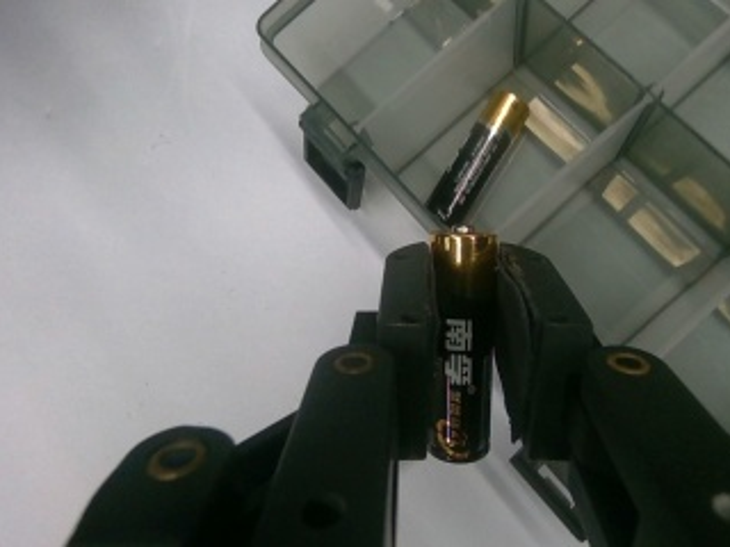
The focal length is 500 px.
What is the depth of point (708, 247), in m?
0.158
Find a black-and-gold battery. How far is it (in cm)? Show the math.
Pixel: (461, 247)
Edges: (461, 461), (464, 226)
Span in the image = sqrt((464 - 461)^2 + (461 - 226)^2) = 235 px
True span: about 4.7 cm
Depth = focal length * true span / span in the image = 500 * 4.7 / 235 = 10.0 cm
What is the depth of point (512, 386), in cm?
8.6
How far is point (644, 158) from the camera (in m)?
0.154
